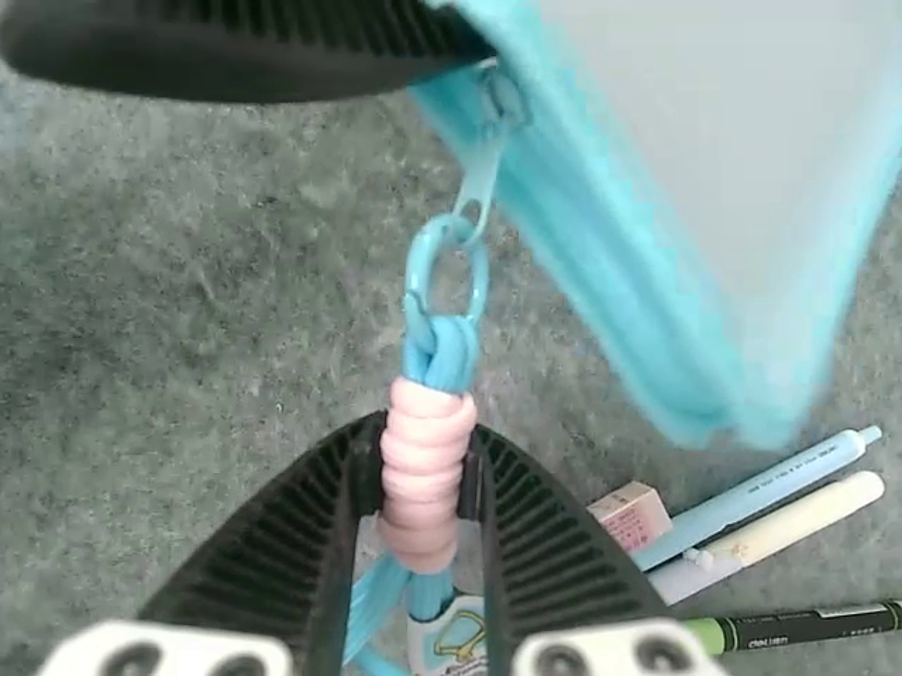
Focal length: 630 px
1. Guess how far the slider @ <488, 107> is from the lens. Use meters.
0.124 m
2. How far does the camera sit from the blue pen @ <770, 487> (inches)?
9.1 in
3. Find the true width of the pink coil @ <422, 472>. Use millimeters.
15 mm
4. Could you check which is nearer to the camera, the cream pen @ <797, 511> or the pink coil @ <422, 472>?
the pink coil
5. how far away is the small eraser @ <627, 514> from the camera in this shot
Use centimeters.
20.9 cm
